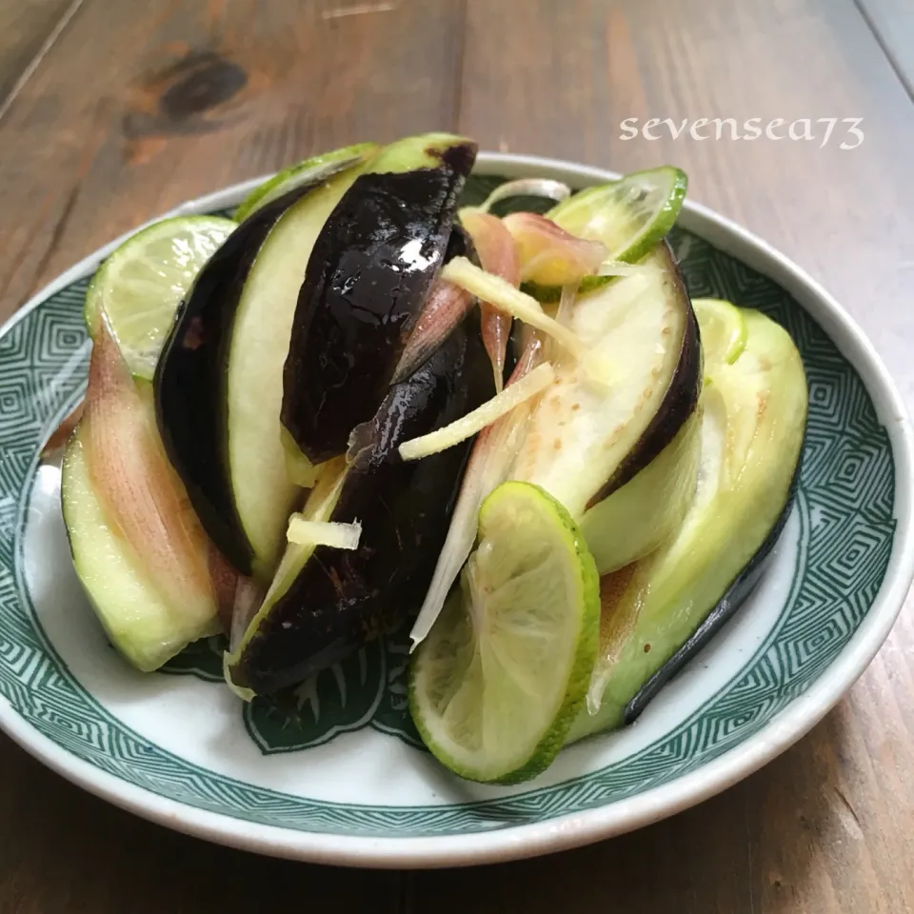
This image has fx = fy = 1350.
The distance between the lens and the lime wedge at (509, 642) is 20.2 cm.
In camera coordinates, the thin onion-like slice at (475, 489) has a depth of 21.9 cm.
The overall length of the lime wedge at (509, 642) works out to 4.4 cm.
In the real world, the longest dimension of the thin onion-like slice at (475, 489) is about 5.5 cm.
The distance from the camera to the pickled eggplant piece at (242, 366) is 22.2 cm.
